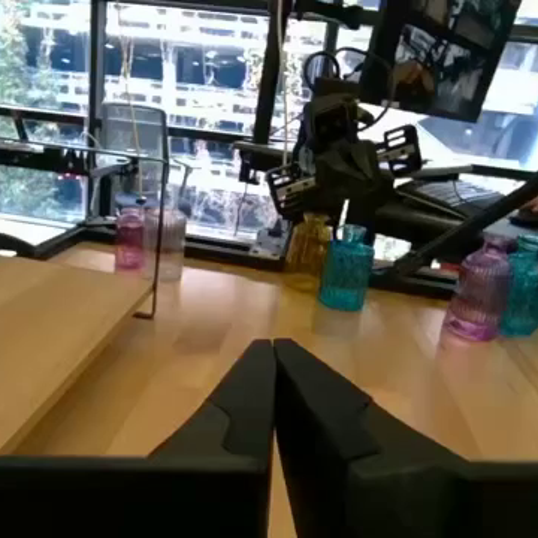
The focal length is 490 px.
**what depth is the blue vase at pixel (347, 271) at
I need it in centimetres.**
It's about 62.8 centimetres away.

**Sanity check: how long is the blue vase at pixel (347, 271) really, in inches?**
Probably 4.4 inches.

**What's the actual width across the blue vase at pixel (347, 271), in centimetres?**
It measures about 5.8 centimetres.

